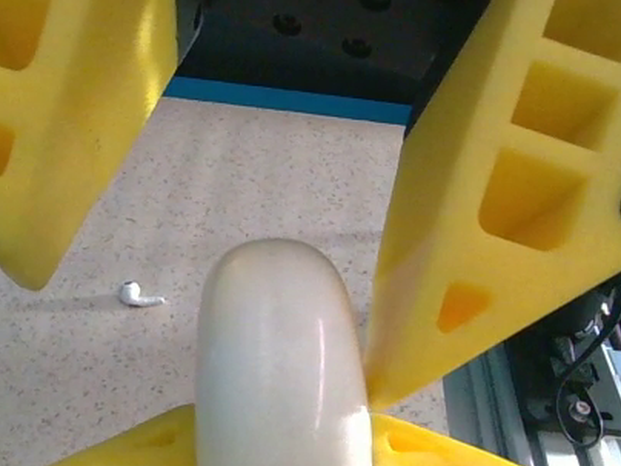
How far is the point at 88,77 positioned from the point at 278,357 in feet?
0.135

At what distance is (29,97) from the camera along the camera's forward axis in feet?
0.214

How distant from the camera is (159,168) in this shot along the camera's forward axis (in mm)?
553

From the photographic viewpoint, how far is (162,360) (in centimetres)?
40.2

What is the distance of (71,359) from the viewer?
393 mm

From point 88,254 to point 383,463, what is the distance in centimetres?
43.3

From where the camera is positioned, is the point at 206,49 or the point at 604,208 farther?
the point at 206,49

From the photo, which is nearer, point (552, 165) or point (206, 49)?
point (552, 165)

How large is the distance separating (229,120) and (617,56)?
0.573 metres

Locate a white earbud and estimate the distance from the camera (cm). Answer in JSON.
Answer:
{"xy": [139, 297], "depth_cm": 43.3}

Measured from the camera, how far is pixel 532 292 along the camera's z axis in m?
0.069

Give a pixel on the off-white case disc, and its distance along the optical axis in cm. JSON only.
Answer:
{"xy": [283, 397], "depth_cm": 6.1}

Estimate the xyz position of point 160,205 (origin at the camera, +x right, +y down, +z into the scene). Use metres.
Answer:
(-0.131, -0.024, 0.517)

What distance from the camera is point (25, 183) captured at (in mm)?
65

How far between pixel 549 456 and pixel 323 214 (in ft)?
0.841

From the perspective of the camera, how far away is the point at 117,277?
45.1cm

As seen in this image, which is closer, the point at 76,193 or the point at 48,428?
the point at 76,193

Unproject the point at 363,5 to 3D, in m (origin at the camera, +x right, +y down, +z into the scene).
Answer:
(0.010, -0.045, 0.119)

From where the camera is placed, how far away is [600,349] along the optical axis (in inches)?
17.89
